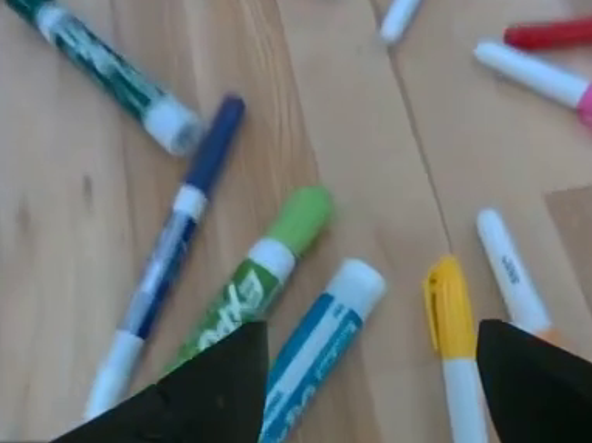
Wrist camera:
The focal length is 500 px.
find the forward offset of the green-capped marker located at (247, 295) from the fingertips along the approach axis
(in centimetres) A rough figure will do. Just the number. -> 6
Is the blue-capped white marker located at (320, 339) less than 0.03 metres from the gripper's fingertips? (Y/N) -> N
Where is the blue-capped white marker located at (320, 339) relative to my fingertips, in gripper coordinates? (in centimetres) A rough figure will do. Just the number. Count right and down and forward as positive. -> -1, 3, 5
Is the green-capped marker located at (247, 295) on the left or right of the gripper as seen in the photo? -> left
